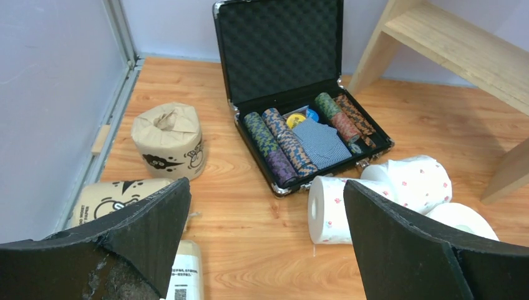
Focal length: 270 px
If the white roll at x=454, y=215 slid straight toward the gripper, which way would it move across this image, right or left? left
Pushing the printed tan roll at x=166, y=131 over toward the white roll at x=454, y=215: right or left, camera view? right
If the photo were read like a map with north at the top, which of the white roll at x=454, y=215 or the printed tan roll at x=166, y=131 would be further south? the white roll
